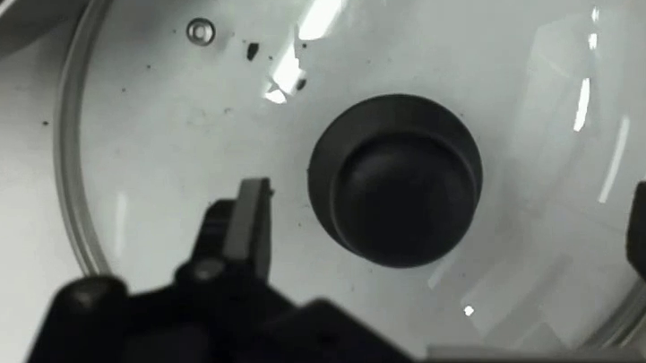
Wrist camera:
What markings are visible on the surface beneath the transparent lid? Small dark specks are scattered across the pale surface.
What's the range from the camera to pixel 496,205 in meters? 0.272m.
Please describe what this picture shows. The picture shows a close view from above of a transparent round lid with a central handle, resting over a pale surface, with parts of a dark gripper visible at the edges.
From the knob at 409,190, how far is pixel 7,307 in meters? 0.184m.
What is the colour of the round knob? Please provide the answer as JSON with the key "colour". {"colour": "black"}
